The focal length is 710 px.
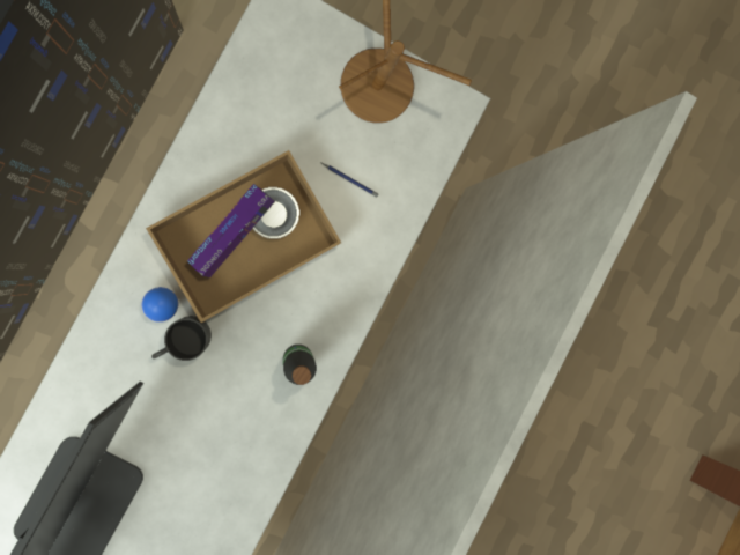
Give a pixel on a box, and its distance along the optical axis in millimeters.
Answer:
(231,231), 1311 millimeters

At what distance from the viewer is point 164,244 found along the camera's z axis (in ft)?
4.48

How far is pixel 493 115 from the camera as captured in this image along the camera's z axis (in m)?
2.33

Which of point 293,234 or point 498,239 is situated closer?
point 293,234

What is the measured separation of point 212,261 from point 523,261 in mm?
598

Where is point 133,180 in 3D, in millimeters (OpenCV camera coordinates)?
(-731, -299, 2187)

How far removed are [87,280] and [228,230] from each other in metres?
1.06

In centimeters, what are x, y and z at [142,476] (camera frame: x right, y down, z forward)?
(-43.7, 38.4, 136.0)

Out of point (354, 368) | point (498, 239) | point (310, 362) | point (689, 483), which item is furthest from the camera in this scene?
point (689, 483)

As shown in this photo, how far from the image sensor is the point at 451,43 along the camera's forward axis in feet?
7.59

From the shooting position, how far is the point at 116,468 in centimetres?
135.1

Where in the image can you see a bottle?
(298, 364)

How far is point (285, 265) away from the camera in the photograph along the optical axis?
4.580 ft

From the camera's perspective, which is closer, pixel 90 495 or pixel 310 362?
pixel 310 362

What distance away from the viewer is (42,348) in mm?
2158

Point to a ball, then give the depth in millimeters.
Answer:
(160,304), 1304 millimeters

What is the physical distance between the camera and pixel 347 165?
4.635 ft

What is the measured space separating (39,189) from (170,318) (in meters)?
0.66

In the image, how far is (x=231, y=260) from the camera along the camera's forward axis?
54.43 inches

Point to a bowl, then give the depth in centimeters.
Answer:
(278, 215), 138.9 centimeters

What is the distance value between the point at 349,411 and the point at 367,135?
111.6 cm
